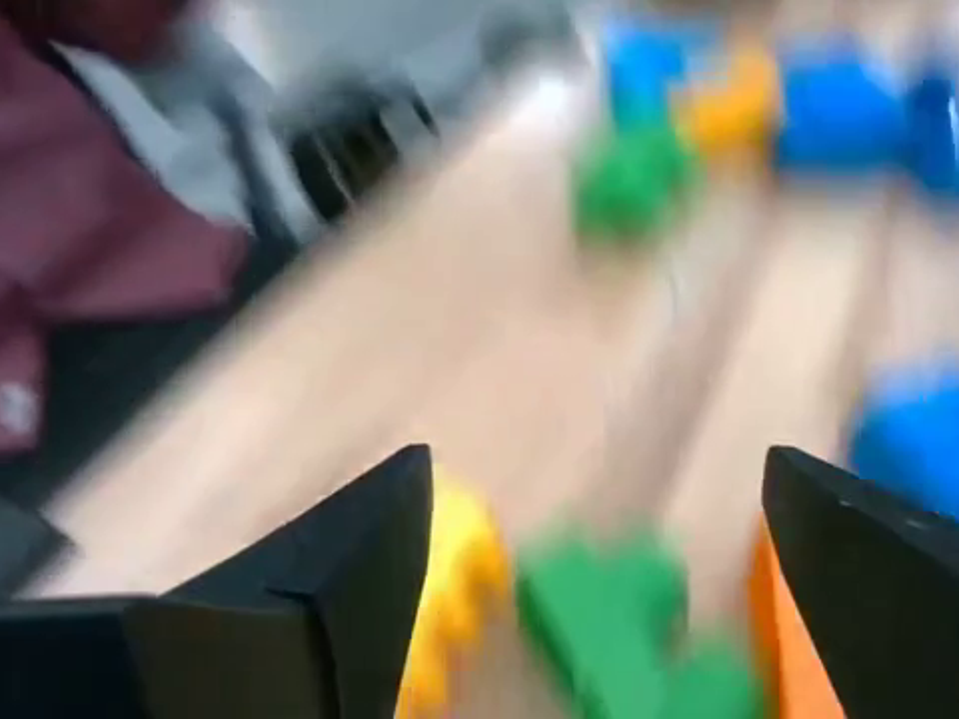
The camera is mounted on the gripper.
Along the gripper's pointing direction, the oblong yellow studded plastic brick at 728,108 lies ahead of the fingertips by 24.1 centimetres.
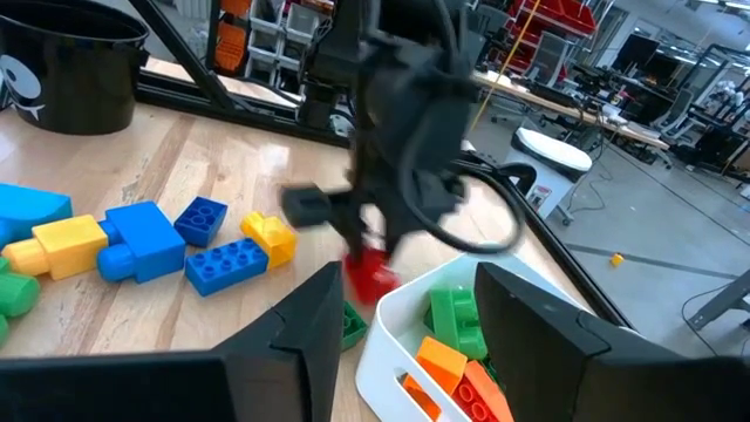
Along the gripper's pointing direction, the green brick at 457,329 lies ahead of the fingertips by 17.0 centimetres.
